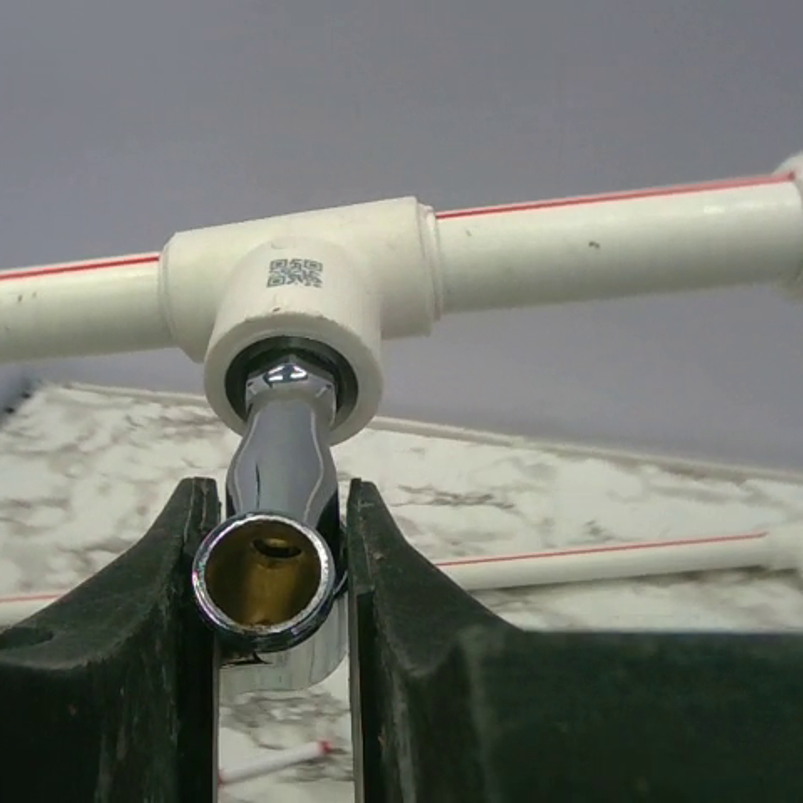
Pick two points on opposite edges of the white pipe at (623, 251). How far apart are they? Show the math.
Actual span ≈ 2.3 cm
Edge pixels: (617, 195), (628, 293)
Span in the image = √((628 - 617)² + (293 - 195)²) = 99 px
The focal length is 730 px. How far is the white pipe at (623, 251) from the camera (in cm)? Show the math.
Distance from the camera = focal length · actual span / span in the image = 730 · 2.3 / 99 = 17.0 cm
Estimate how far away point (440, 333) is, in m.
0.649
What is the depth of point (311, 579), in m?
0.104
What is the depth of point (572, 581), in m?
0.546
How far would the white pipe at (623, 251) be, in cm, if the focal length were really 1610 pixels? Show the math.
Distance from the camera = focal length · actual span / span in the image = 1610 · 2.3 / 99 = 37.4 cm
